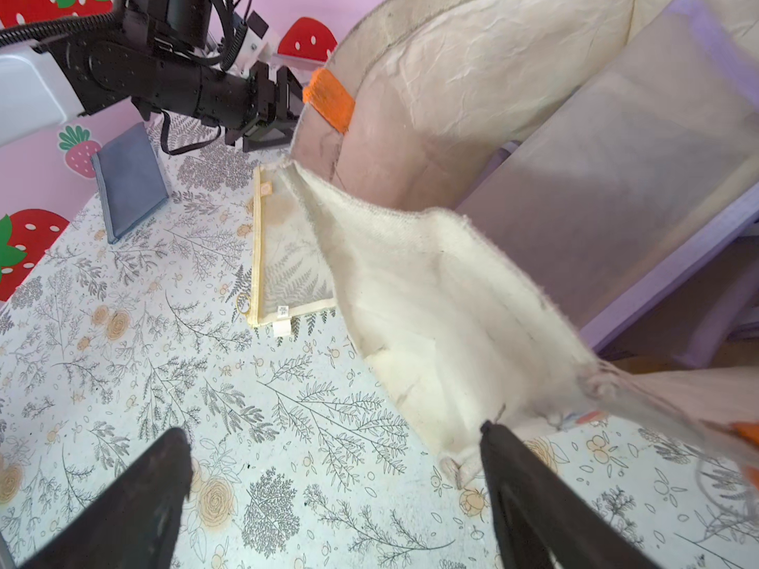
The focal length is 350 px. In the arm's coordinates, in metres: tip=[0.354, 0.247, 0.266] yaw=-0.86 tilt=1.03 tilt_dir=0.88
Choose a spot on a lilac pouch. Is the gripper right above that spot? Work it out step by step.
Lilac pouch: pixel (649, 161)
Spot straight below the gripper: (414, 468)
Error right in the picture ≈ 0.168 m
Error up in the picture ≈ 0.147 m
Picture right, in the arm's axes = (cos(yaw), sin(yaw)) = (cos(-0.86), sin(-0.86)) = (0.652, -0.758)
Picture up, in the arm's axes = (-sin(yaw), cos(yaw)) = (0.758, 0.652)
Move = error right · picture right + error up · picture up = 0.168 · (0.652, -0.758) + 0.147 · (0.758, 0.652) = (0.221, -0.032) m
Goal = tip + move = (0.354, 0.247) + (0.221, -0.032) = (0.575, 0.215) m
Distance to move = √(0.221² + (-0.032)²) = 0.223 m
Lined up (within 0.02 m)? 0.223 ≥ 0.02, so no
